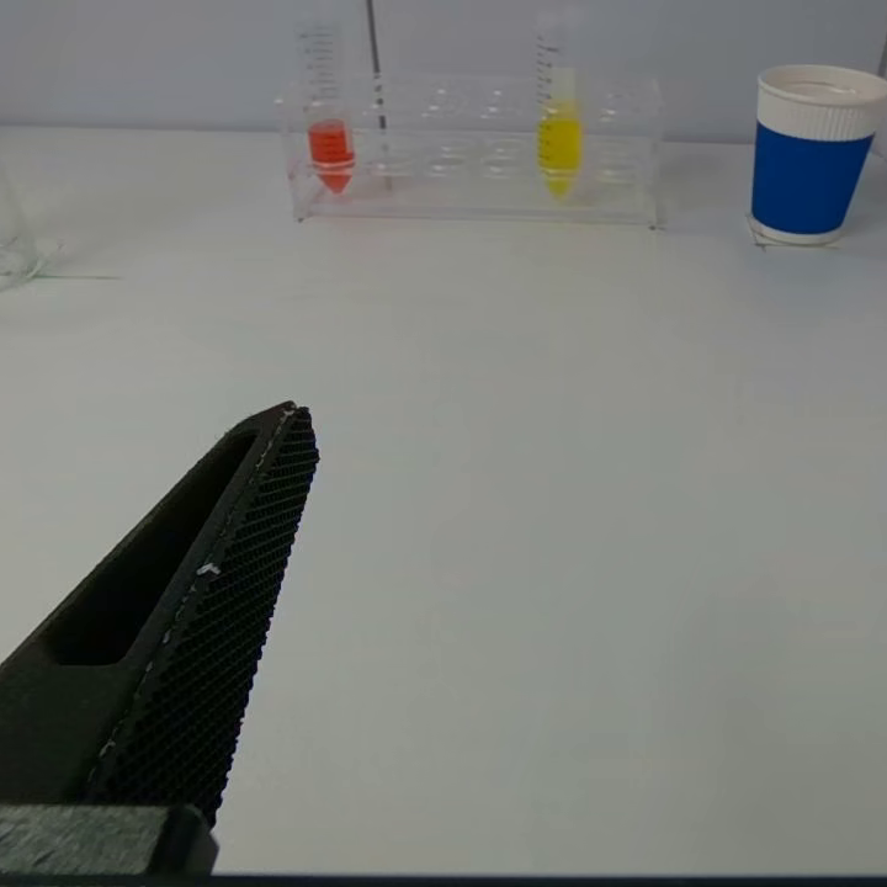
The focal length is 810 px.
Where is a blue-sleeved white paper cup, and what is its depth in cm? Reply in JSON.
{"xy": [821, 100], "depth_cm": 44.0}
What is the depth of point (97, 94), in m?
0.652
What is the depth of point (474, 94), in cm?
64.7
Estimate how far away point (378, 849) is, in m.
0.208
